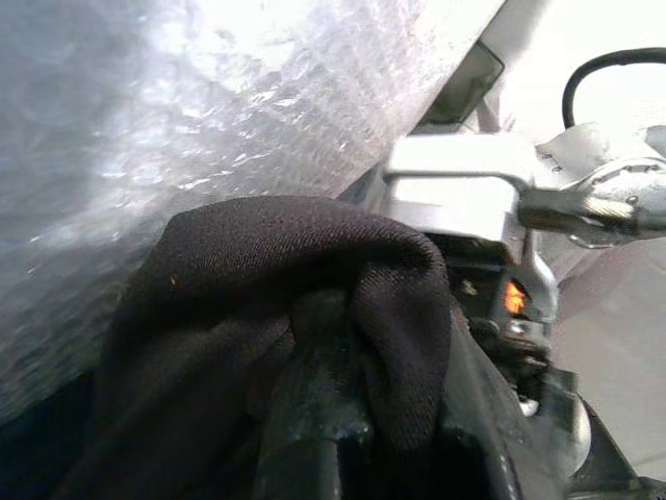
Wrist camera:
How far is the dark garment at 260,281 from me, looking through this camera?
80 millimeters.
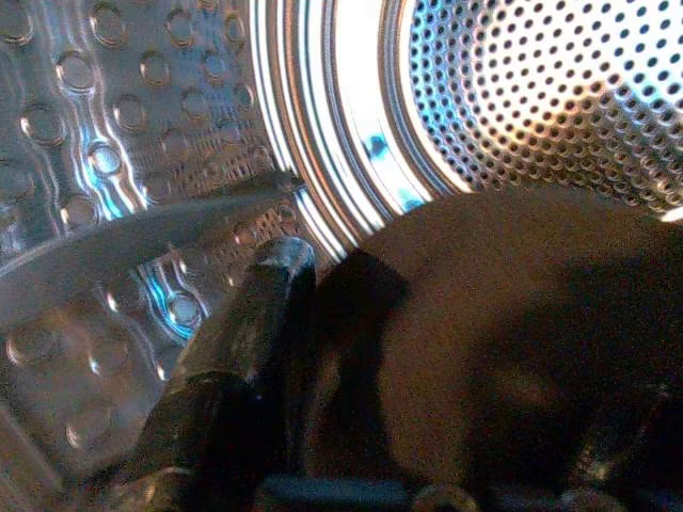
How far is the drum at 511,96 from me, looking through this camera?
416 millimeters.
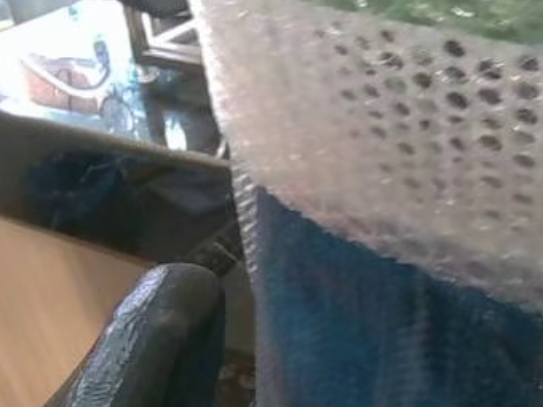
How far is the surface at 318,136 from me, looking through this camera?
168 millimeters.
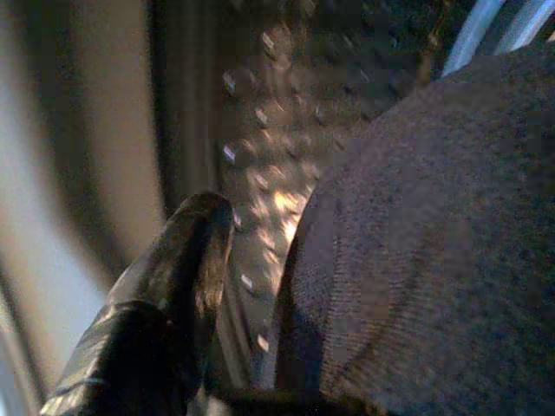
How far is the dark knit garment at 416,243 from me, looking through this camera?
60 millimeters.
